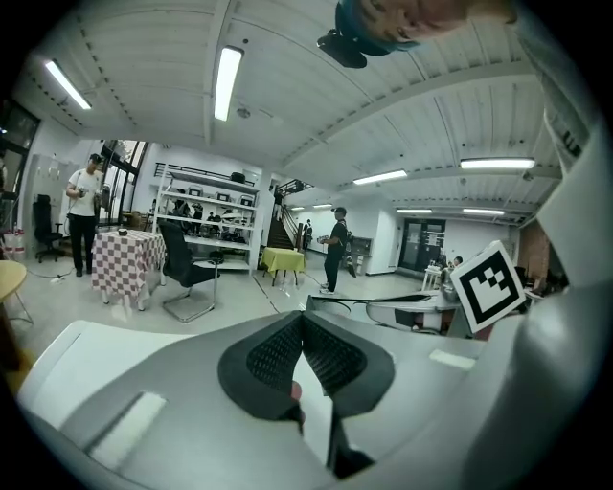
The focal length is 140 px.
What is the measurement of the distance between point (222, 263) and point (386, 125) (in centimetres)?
390.1

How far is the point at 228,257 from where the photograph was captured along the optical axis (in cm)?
321.0

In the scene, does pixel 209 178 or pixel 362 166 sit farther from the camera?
pixel 362 166

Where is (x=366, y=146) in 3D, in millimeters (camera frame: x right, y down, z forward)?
(1176, -1802, 2296)

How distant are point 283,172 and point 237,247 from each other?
2.252m

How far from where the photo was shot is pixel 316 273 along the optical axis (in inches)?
161.16

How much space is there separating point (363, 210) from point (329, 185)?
155.5 centimetres

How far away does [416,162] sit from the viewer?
7.494ft

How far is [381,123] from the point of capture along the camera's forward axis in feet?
5.390

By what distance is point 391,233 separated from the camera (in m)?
5.144

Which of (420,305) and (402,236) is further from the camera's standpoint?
(402,236)

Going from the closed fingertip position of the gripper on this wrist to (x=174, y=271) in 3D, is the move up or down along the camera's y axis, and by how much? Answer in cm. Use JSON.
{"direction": "down", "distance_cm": 23.6}

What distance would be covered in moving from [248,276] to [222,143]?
3.085m

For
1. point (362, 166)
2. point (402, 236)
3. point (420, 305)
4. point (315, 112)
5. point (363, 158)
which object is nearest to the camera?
point (420, 305)

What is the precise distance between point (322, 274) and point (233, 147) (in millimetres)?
4058

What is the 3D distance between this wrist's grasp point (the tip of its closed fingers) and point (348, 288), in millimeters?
3465

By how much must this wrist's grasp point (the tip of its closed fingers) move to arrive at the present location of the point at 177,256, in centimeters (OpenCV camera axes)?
(-125.4, 8.6, 105.9)

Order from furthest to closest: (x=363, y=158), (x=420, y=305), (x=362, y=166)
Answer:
(x=362, y=166), (x=363, y=158), (x=420, y=305)

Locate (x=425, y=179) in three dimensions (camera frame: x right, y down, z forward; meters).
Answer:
(2.834, -1.477, 2.611)

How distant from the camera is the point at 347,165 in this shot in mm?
3140

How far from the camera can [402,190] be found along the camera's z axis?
382.8cm

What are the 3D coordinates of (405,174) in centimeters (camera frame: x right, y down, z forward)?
(188.0, -126.1, 219.9)

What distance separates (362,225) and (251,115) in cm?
454.4

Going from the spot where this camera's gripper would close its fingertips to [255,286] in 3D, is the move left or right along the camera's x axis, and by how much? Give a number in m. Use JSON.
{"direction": "left", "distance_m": 0.874}

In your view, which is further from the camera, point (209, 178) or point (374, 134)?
point (209, 178)

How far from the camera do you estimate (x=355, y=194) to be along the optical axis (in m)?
4.974

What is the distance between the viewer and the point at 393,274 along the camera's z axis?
225.46 inches
